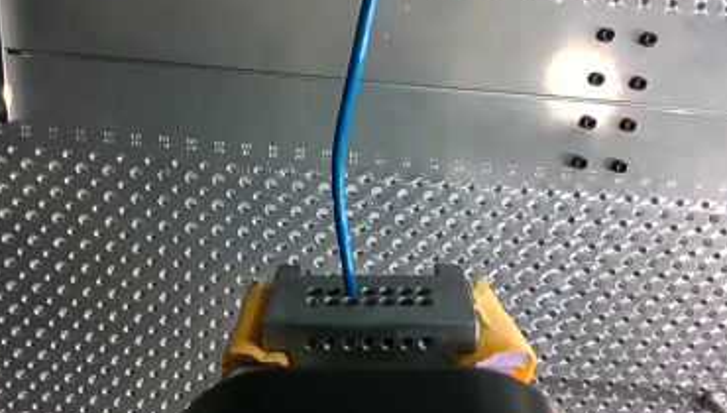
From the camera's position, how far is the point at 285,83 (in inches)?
16.70

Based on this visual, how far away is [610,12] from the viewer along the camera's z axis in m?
0.414

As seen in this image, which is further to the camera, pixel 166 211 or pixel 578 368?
pixel 578 368

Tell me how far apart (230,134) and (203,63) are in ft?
0.172

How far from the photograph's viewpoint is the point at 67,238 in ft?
1.491

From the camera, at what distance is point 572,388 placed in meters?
0.499

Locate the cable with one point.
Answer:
(336, 183)

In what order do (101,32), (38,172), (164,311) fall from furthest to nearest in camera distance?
(164,311) → (38,172) → (101,32)

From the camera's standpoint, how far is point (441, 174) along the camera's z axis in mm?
445

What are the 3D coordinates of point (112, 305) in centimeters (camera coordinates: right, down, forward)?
(-20.0, 7.9, 47.1)

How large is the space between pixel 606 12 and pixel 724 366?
0.309 m

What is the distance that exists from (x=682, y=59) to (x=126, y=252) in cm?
43.3

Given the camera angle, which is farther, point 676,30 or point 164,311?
point 164,311

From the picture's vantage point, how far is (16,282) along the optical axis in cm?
46.5

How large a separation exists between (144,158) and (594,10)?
1.103ft

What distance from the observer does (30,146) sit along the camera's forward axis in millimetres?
435

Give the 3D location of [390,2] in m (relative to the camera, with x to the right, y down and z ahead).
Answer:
(0.018, -0.139, 0.410)

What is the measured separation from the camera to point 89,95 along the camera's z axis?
425 mm
